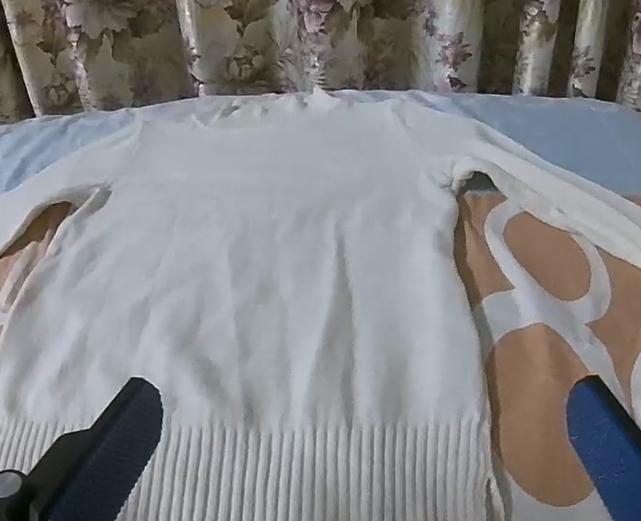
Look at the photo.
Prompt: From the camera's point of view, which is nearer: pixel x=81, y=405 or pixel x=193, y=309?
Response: pixel x=81, y=405

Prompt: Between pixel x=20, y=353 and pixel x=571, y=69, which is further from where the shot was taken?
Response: pixel x=571, y=69

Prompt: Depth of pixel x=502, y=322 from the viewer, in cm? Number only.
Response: 33.7

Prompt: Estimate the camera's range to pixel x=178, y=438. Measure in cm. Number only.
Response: 28.4

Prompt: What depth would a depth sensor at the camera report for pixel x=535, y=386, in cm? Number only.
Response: 29.3

